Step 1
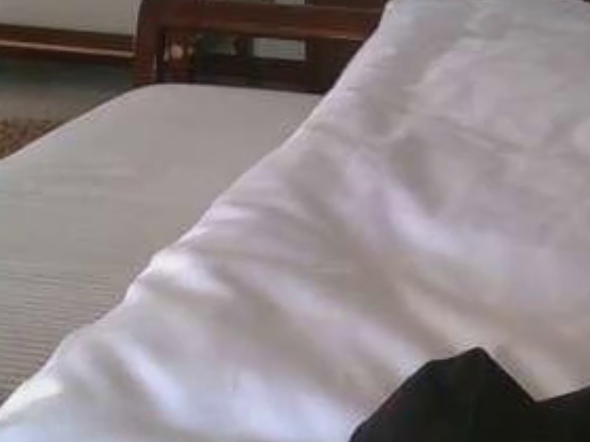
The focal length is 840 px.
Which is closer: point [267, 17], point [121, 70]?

point [267, 17]

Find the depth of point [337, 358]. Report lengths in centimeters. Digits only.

36.5

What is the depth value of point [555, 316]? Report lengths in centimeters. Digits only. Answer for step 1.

41.5

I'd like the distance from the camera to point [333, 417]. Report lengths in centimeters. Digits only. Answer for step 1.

32.6

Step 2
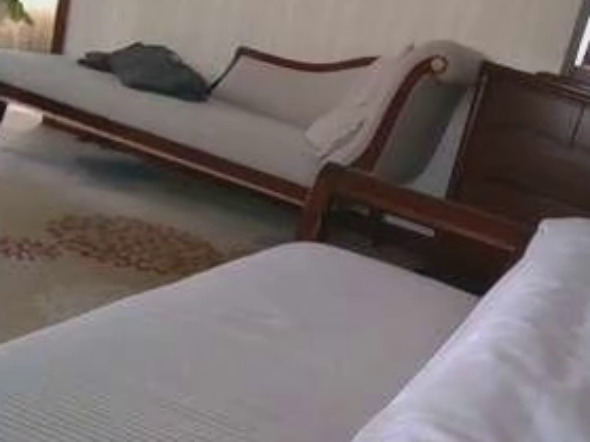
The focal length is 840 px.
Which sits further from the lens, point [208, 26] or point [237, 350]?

point [208, 26]

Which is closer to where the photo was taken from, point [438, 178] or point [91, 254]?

point [91, 254]

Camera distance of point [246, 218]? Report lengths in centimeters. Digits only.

348.8

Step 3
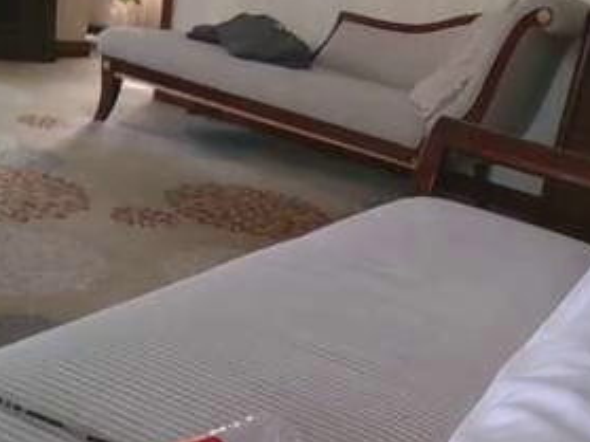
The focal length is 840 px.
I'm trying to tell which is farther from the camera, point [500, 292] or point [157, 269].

point [157, 269]

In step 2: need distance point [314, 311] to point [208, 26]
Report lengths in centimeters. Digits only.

289.9

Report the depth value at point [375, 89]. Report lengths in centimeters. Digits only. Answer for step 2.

310.2

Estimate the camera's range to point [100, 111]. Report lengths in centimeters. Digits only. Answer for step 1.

146.5

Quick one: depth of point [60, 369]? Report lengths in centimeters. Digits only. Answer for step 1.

37.7

